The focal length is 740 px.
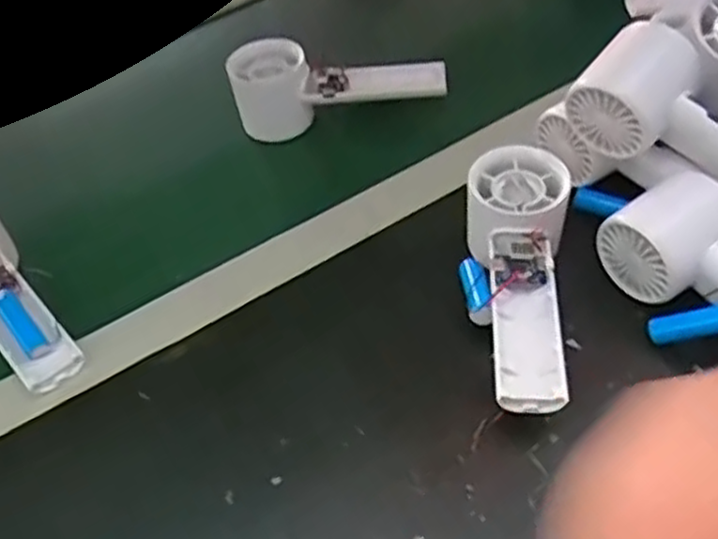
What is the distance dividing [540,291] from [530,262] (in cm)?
1.8

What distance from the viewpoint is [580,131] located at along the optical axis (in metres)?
0.439

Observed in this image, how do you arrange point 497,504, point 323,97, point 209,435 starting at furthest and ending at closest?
1. point 323,97
2. point 209,435
3. point 497,504

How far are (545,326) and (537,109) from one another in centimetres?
15.9

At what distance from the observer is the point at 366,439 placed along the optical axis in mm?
387

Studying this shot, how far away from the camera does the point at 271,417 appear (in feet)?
1.314

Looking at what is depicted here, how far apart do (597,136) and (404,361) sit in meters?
0.172

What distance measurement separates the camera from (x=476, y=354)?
16.32 inches

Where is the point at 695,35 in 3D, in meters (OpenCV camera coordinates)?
(0.186, -0.129, 0.408)

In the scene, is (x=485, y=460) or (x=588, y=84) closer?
(x=485, y=460)

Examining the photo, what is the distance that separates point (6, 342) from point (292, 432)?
17.8 centimetres

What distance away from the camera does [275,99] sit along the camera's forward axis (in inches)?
21.69

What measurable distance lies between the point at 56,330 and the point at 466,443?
246mm

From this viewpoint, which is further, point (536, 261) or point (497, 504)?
point (536, 261)

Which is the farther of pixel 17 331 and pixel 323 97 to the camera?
pixel 323 97

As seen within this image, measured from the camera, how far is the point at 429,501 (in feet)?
1.182

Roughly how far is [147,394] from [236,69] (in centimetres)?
25.5

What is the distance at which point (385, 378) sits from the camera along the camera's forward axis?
40.9cm

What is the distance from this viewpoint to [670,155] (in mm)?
427

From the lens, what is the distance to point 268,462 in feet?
1.259

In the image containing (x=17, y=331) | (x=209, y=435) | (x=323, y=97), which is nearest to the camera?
(x=209, y=435)

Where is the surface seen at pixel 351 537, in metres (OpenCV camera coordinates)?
(-0.004, 0.127, 0.352)

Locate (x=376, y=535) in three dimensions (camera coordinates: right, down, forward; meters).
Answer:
(0.008, 0.126, 0.352)
